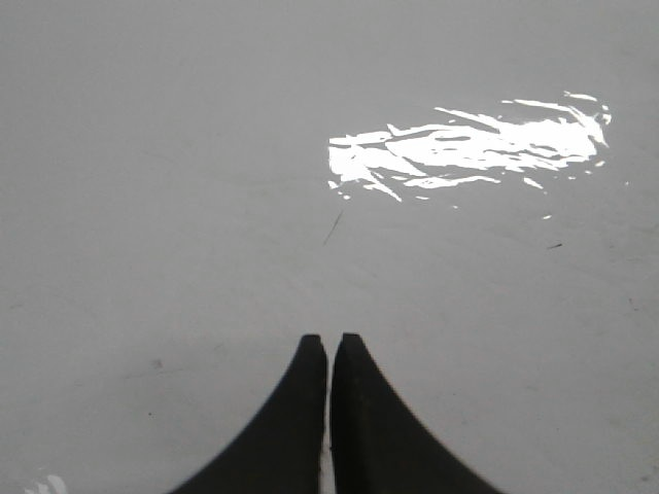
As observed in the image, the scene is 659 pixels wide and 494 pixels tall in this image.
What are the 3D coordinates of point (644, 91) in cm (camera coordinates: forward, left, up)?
(23.9, -14.7, 6.3)

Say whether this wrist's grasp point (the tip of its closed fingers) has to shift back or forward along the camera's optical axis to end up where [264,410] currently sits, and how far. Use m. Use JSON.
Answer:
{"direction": "back", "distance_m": 0.035}

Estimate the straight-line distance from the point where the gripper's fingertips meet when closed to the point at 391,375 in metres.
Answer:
0.085

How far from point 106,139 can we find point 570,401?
220 mm

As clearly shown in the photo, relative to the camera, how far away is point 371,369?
0.096 metres

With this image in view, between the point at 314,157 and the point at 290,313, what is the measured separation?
7.0 centimetres

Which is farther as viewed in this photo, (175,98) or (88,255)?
(175,98)

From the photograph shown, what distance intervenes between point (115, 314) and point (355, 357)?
135mm

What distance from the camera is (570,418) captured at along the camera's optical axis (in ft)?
0.622

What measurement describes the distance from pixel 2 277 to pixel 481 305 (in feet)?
0.630

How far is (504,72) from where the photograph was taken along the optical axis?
0.243m

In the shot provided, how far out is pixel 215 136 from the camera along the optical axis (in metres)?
0.230

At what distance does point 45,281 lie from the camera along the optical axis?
205mm

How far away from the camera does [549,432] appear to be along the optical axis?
0.188 meters

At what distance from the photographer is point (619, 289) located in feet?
0.676

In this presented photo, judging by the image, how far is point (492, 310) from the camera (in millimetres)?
203

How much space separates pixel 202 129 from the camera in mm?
231

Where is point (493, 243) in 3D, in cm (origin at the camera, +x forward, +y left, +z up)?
(21.3, -6.8, -0.7)

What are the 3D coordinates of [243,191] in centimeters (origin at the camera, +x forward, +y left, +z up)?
(22.1, 3.8, 1.5)

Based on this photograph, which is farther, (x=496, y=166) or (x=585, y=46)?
(x=585, y=46)

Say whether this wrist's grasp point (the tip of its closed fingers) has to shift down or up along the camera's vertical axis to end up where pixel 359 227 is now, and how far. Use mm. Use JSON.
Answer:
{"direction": "up", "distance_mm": 32}

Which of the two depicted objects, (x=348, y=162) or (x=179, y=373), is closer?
(x=179, y=373)

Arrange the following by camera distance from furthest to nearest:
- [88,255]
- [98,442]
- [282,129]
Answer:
[282,129], [88,255], [98,442]

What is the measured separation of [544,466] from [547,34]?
0.638ft

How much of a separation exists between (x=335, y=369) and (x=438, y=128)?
15.9cm

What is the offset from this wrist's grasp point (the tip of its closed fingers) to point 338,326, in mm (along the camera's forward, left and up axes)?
(85, -4, -7)

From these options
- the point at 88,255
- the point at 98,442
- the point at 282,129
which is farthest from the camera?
the point at 282,129
